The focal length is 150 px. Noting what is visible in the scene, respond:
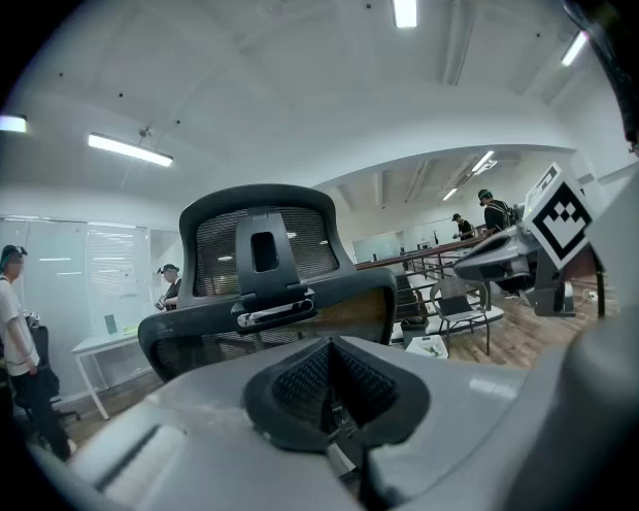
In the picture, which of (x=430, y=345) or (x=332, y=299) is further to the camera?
(x=430, y=345)

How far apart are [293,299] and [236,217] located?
0.471 ft

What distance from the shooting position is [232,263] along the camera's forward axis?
22.3 centimetres

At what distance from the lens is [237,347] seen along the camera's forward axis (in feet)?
0.652

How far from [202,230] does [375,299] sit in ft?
1.089

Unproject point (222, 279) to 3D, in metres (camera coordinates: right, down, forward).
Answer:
(-0.151, 0.037, 0.219)

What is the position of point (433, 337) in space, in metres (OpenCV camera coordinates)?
(1.072, 0.777, 1.165)

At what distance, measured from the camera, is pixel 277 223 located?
18.3 centimetres

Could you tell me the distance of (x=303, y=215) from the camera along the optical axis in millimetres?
259

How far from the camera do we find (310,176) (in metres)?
1.914

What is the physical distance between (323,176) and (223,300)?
78.69 inches

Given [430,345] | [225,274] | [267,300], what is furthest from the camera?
[430,345]

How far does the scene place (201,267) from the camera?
0.715 ft

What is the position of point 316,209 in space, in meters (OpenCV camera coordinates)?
(-0.005, -0.081, 0.269)

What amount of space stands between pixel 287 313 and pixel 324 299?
6.2 centimetres

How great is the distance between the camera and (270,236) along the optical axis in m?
0.176

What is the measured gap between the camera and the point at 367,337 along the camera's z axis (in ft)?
1.026

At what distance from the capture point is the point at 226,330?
0.174 metres

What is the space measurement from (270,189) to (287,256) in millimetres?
108

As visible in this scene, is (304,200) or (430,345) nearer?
(304,200)

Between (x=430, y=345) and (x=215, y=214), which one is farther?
(x=430, y=345)

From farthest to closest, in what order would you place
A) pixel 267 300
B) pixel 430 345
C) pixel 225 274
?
pixel 430 345, pixel 225 274, pixel 267 300

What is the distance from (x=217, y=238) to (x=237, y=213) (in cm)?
5.1
